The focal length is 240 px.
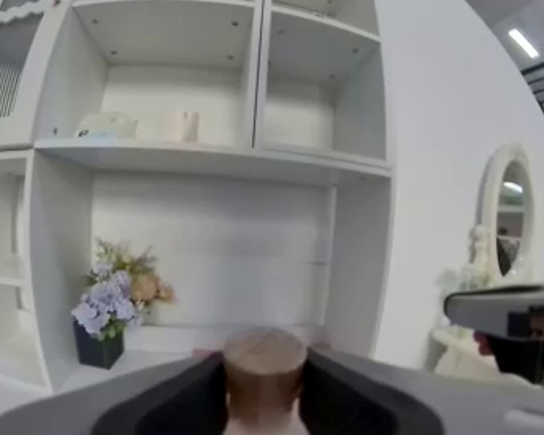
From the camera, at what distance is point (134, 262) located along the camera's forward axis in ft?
1.760

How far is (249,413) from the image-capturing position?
0.293ft

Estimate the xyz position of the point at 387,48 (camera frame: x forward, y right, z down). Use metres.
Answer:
(0.463, 0.266, -0.383)

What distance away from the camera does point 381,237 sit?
1.584 ft

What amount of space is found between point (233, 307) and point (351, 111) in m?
0.609

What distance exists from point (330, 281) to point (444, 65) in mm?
1011

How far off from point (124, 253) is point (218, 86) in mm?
510

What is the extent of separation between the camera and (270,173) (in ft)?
1.764

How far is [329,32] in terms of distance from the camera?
44.9 centimetres

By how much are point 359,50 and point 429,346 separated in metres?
1.058

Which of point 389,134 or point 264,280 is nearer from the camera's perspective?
point 389,134

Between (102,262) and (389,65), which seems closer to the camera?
(102,262)

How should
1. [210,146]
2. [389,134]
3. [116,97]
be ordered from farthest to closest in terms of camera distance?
[116,97]
[389,134]
[210,146]

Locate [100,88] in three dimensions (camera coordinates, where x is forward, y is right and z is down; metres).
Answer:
(0.500, -0.439, -0.351)

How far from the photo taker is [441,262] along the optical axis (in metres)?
0.809

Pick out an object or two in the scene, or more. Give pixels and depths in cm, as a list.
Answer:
- small container [264,372]: 8.4 cm

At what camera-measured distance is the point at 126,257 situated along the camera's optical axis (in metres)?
0.525

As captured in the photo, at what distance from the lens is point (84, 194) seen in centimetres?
49.4
